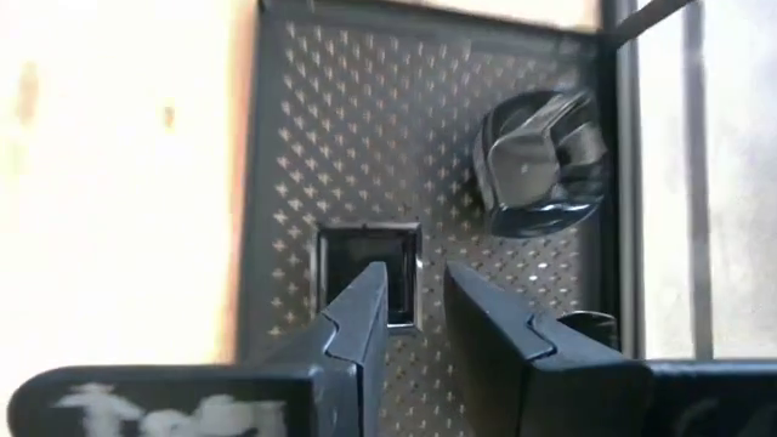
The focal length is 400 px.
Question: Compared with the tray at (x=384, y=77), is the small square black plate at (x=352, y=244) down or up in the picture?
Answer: down

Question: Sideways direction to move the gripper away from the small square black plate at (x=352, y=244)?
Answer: right

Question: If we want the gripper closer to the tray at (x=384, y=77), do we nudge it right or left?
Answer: left

